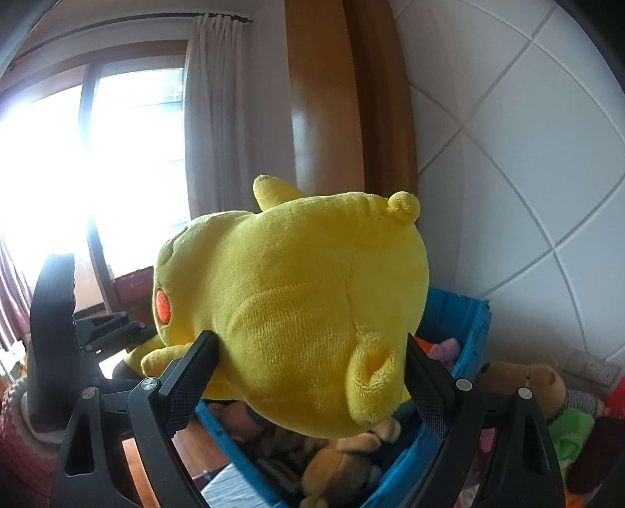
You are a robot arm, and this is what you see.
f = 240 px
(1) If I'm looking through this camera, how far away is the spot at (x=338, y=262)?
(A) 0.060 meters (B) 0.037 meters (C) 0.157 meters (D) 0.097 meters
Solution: (D) 0.097 meters
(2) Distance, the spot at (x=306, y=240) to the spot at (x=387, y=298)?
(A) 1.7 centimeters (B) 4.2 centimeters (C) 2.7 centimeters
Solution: (B) 4.2 centimeters
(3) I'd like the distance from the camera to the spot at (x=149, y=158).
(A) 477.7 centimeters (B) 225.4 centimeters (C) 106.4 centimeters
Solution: (C) 106.4 centimeters
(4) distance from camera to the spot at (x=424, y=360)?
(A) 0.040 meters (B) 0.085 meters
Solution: (B) 0.085 meters
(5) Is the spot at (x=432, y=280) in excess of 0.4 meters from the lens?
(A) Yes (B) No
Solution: (A) Yes
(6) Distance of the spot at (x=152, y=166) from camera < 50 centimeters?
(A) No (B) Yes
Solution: (A) No
